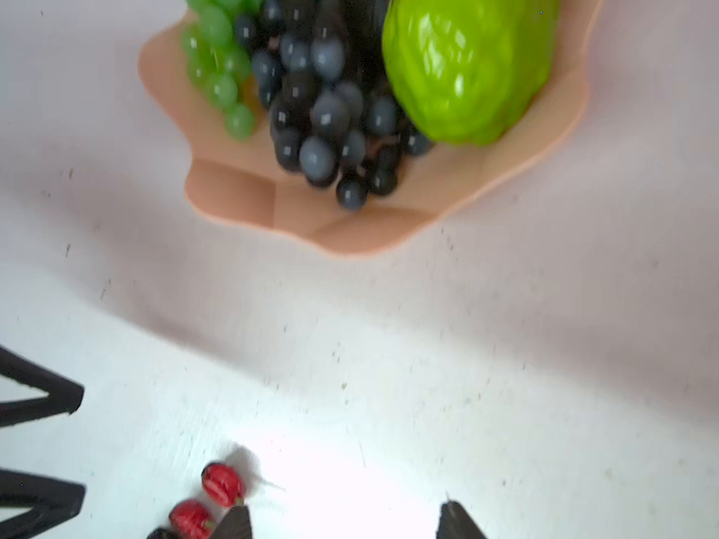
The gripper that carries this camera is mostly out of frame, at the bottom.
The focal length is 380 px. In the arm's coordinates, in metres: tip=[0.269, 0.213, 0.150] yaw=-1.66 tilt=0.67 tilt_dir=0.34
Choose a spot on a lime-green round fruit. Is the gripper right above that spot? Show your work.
Lime-green round fruit: at (469, 31)
Spot straight below the gripper: (414, 430)
Offset right in the image ≈ 0.038 m
Offset up in the image ≈ 0.153 m
Image right, in the arm's axes = (cos(yaw), sin(yaw)) = (cos(-1.66), sin(-1.66)) = (-0.089, -0.996)
Image up, in the arm's axes = (-sin(yaw), cos(yaw)) = (0.996, -0.089)
Move = offset right × image right + offset up × image up = 0.038 × (-0.089, -0.996) + 0.153 × (0.996, -0.089) = (0.149, -0.051) m
Target = tip + move = (0.269, 0.213) + (0.149, -0.051) = (0.418, 0.162) m
Length of the move = √(0.149² + (-0.051)²) = 0.157 m
Lined up (within 0.02 m)? 0.157 ≥ 0.02, so no
